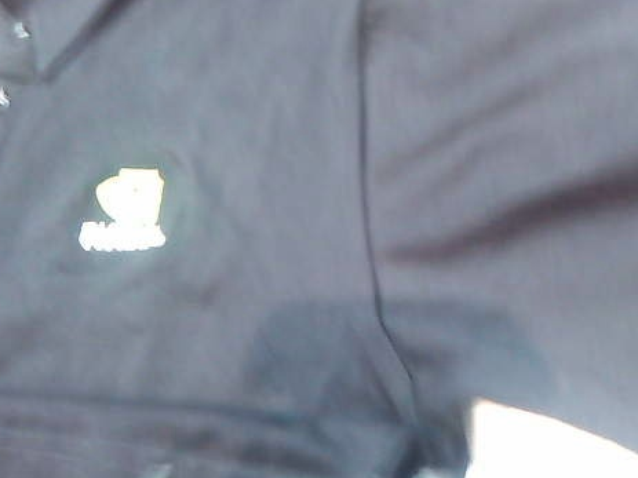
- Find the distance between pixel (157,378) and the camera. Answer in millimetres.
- Approx. 222 mm
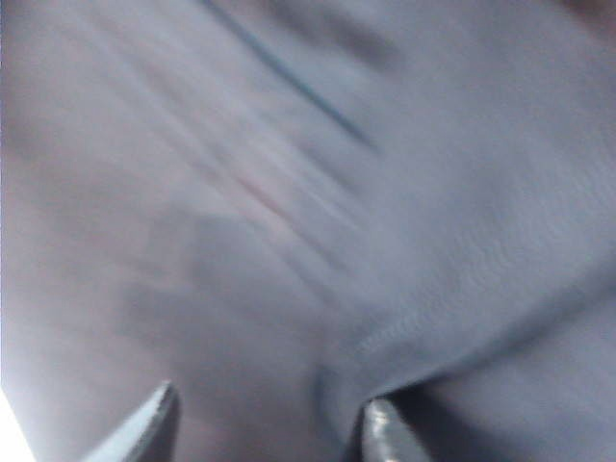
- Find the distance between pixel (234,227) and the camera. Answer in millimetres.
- Approx. 152 mm
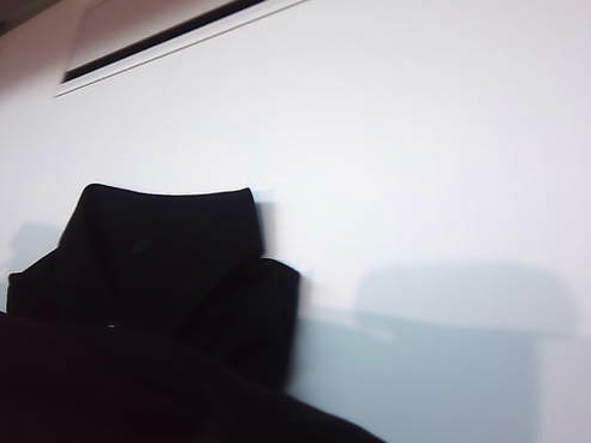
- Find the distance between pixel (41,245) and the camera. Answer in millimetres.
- Approx. 471 mm
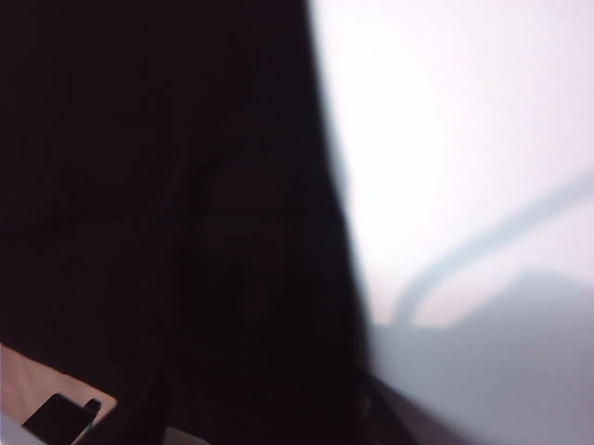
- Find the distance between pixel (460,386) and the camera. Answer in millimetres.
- Approx. 89 mm
